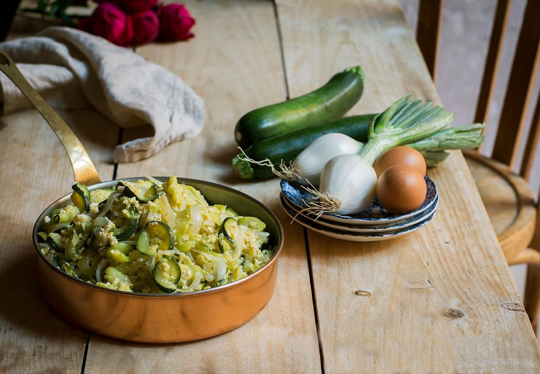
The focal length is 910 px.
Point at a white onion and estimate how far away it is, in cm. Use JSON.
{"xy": [322, 156], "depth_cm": 102.9}
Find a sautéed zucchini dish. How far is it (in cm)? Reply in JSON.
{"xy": [153, 237], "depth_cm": 86.3}
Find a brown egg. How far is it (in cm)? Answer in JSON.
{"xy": [400, 159], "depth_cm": 101.0}
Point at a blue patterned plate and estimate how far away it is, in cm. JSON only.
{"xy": [365, 228], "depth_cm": 96.6}
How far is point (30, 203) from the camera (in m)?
1.06
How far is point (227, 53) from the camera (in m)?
1.46
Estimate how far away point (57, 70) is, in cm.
126.6
